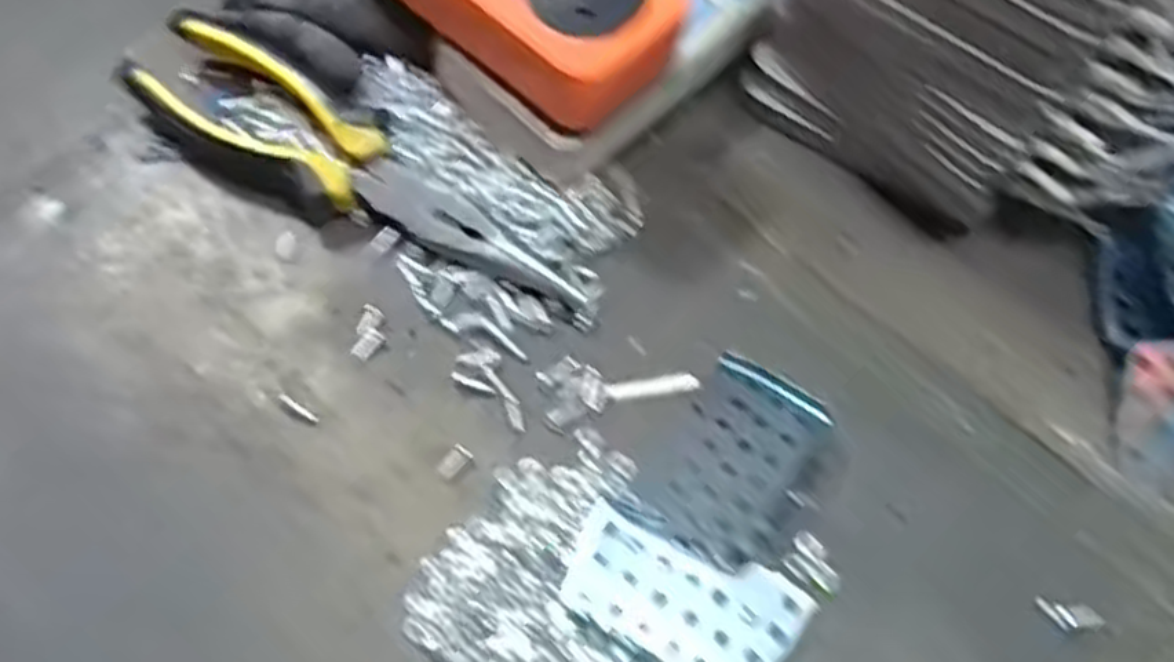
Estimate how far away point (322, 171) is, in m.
0.36
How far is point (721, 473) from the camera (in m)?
0.33
